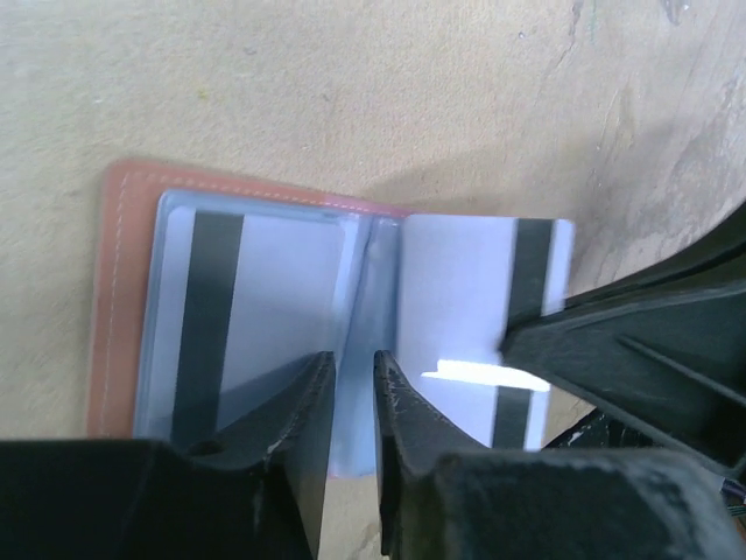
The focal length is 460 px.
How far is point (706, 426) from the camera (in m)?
0.148
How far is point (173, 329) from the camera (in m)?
0.120
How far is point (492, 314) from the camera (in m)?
0.152
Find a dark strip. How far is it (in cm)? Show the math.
Location: (216, 238)
Endpoints: (182, 328), (226, 334)
Size in pixels = sqrt((226 - 182)^2 + (334 - 328)^2) = 44 px
Physical size: about 1.2 cm
Distance = focal length * physical size / size in pixels = 460 * 1.2 / 44 = 12.5 cm
